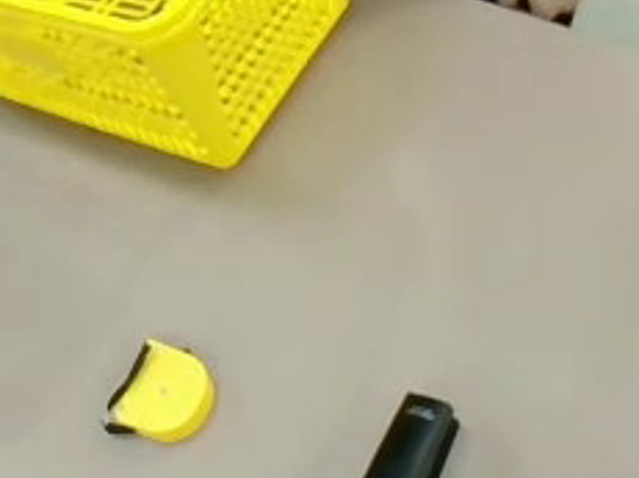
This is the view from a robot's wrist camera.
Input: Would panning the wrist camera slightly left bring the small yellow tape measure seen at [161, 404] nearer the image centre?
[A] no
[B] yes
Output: B
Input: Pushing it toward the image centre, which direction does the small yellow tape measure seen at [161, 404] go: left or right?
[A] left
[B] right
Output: B
